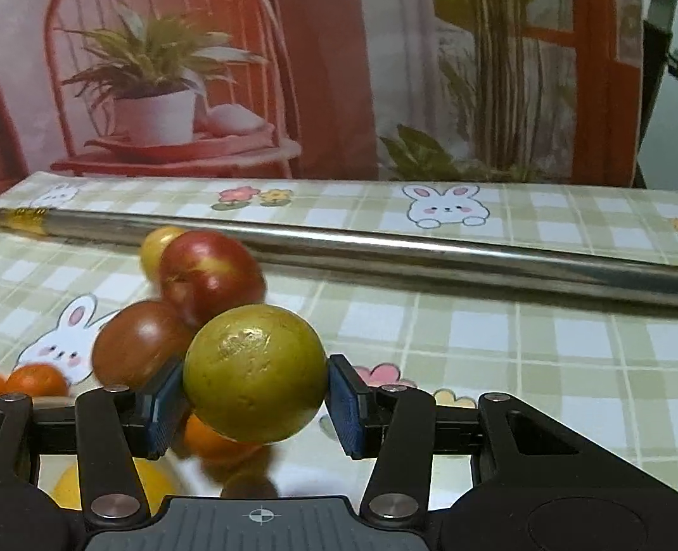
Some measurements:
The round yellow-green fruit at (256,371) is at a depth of 0.12 metres.
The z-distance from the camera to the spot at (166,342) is 0.22 metres.
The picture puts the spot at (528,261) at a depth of 0.30 metres.
